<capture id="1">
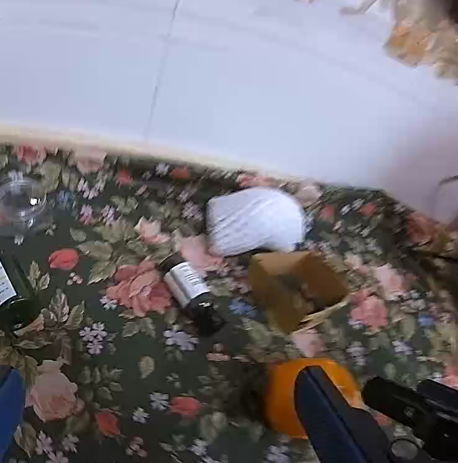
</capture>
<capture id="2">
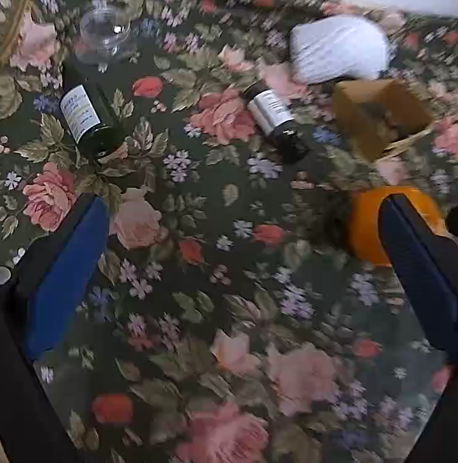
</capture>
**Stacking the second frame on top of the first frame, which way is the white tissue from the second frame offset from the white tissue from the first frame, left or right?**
Right.

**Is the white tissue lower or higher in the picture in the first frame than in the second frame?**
Lower.

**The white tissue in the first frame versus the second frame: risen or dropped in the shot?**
Dropped.

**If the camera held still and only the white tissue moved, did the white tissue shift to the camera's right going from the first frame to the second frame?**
Yes.

